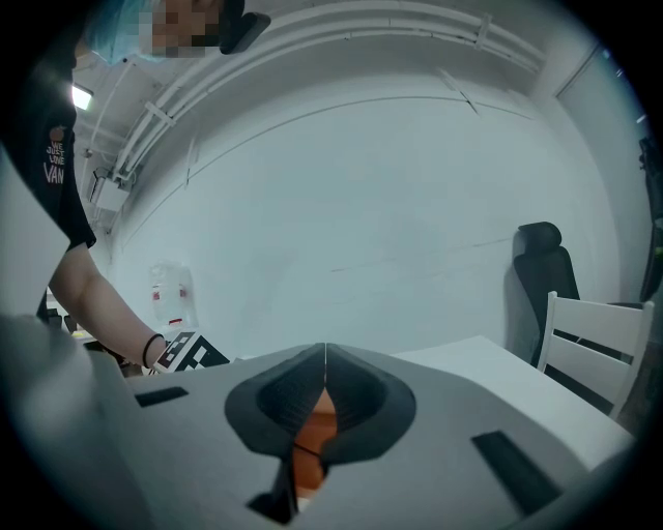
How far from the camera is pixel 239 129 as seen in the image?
934 millimetres

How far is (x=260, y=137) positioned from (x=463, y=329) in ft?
5.638

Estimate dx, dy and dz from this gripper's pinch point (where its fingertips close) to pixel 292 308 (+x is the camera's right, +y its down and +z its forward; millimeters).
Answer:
(-190, 174, 674)

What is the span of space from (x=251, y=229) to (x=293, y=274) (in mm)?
383

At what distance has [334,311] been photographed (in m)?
0.739

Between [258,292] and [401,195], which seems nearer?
[401,195]

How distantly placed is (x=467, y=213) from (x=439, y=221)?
17.6 centimetres

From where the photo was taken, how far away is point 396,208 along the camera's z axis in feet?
2.296

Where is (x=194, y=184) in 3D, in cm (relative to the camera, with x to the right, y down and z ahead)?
(-116.9, -69.0, 100.0)

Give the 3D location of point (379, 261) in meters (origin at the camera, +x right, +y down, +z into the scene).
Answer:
(0.226, -0.017, 0.707)

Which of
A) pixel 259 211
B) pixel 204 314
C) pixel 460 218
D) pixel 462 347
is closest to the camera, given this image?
pixel 462 347

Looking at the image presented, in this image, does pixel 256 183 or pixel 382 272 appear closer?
pixel 382 272

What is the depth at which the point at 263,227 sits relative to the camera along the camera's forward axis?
0.831 meters

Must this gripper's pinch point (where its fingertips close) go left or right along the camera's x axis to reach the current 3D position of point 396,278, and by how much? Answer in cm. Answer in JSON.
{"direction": "right", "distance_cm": 30.8}

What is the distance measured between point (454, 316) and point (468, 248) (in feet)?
1.105

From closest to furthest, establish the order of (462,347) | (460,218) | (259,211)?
1. (462,347)
2. (460,218)
3. (259,211)

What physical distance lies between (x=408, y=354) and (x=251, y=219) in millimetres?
997

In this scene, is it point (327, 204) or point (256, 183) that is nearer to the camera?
point (327, 204)

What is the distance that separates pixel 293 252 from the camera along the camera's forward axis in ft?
2.590

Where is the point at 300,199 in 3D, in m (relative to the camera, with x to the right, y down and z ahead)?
(-0.160, -0.353, 0.794)

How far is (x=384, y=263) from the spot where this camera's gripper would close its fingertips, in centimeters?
65.2

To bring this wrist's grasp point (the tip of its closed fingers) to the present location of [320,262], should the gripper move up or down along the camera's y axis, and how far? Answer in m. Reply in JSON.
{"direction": "up", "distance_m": 0.066}

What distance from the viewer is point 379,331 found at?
69.3cm

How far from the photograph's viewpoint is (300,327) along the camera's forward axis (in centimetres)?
76.8

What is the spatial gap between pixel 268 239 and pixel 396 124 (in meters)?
1.015

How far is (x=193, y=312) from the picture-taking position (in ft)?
3.080

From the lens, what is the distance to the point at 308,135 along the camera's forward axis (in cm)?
80.7
